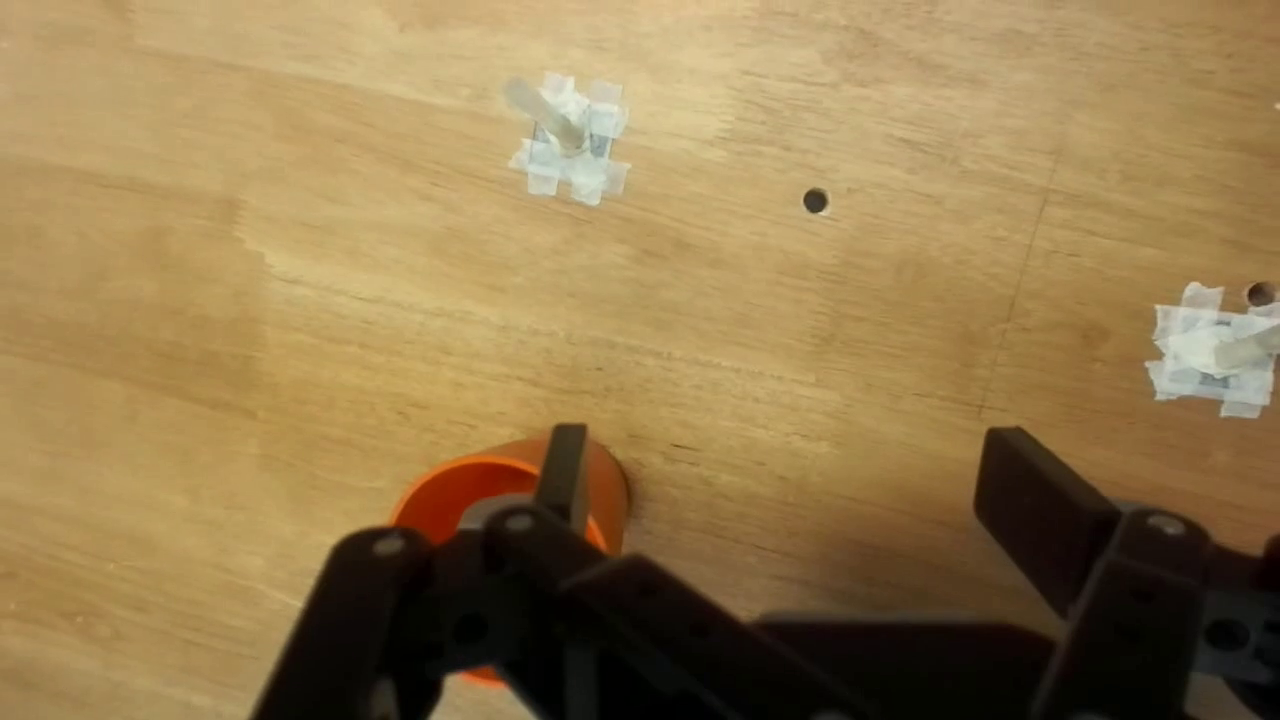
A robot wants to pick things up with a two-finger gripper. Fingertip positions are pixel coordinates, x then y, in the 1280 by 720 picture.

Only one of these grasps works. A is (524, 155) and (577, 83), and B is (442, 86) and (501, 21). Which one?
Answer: A

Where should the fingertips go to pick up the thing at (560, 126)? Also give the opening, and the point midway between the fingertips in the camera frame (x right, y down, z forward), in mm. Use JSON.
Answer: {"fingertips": [[518, 144], [568, 80]], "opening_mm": 32, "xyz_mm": [-40, -100, 293]}

